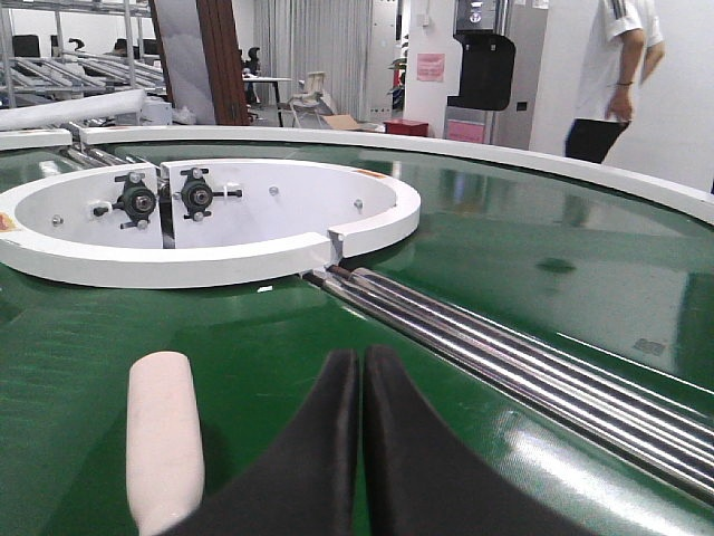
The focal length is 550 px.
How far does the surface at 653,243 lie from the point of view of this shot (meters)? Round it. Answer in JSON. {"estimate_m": 0.82}
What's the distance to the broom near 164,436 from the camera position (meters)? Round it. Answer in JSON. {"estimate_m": 0.29}
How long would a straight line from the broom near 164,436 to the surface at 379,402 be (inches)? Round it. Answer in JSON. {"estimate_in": 9}
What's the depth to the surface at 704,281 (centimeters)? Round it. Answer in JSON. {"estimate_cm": 68}
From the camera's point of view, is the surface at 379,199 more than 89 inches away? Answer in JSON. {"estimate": false}
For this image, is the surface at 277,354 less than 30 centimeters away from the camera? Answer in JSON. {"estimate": false}
